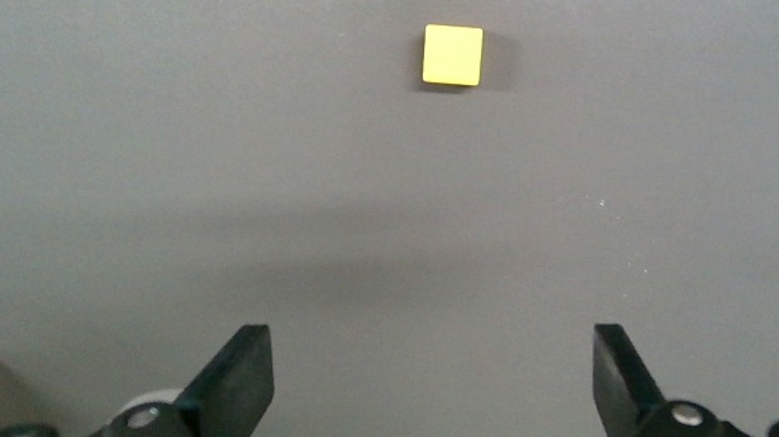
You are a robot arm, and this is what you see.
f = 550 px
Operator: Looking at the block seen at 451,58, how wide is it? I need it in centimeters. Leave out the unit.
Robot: 5
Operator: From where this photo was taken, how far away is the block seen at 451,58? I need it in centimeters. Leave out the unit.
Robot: 49
